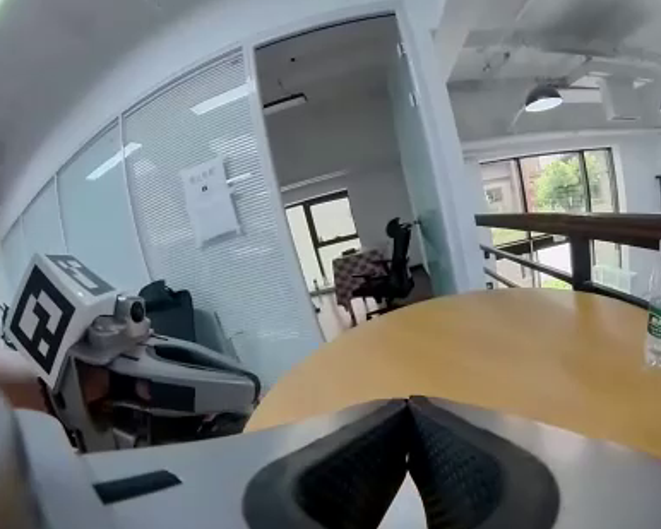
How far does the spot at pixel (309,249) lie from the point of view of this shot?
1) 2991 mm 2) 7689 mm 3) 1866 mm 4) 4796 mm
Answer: 4
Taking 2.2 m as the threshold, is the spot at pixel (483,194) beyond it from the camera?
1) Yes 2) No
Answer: 1
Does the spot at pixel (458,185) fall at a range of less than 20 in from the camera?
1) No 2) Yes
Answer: 1
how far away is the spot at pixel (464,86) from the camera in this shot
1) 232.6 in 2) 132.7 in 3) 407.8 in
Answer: 2
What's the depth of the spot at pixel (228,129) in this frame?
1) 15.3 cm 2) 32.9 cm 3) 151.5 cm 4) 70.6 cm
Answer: 3
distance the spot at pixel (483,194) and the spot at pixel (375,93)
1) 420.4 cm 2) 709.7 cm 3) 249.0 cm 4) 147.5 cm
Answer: 3
